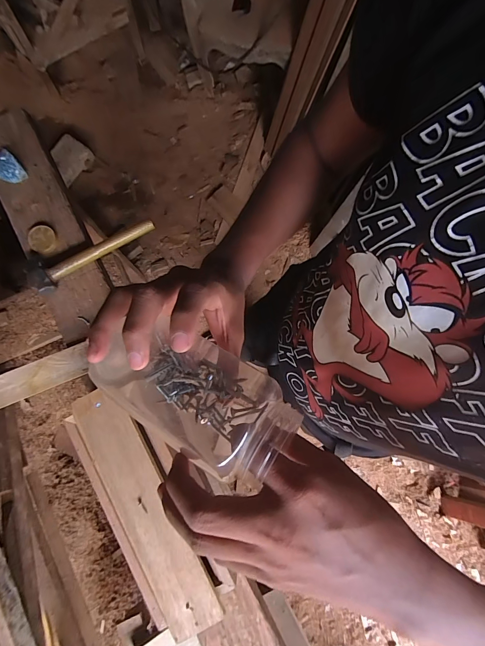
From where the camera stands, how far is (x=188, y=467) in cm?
20.9

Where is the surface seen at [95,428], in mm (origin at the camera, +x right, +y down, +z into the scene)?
(-259, 188, 548)

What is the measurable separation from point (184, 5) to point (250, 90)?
52.4cm

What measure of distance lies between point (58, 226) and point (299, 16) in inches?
45.94

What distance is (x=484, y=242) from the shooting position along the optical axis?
0.176m

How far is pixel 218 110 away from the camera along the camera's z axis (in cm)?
157.7

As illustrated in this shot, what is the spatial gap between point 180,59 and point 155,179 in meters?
0.615

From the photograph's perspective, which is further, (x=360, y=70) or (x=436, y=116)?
(x=360, y=70)

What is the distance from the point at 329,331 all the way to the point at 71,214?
708 mm

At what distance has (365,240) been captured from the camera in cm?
24.8

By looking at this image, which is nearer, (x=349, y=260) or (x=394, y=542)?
(x=394, y=542)

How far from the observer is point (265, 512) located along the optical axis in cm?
18.3

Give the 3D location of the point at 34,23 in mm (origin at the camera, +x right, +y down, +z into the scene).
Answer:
(-762, -1096, 1232)

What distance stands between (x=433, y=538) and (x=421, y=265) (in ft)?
5.163

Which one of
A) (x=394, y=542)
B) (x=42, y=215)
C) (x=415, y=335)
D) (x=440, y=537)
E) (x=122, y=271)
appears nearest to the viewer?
(x=394, y=542)

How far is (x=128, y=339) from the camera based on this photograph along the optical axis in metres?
0.205

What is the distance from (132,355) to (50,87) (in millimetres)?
1776

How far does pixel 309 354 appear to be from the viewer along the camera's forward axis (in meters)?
0.364

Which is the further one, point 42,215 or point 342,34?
point 342,34

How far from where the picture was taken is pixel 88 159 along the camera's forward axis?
4.768 feet

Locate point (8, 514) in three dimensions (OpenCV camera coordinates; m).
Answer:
(-0.599, 0.492, 0.789)

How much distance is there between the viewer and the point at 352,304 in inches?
11.23

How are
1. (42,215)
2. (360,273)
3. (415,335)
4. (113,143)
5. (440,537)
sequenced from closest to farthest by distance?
(415,335), (360,273), (42,215), (440,537), (113,143)
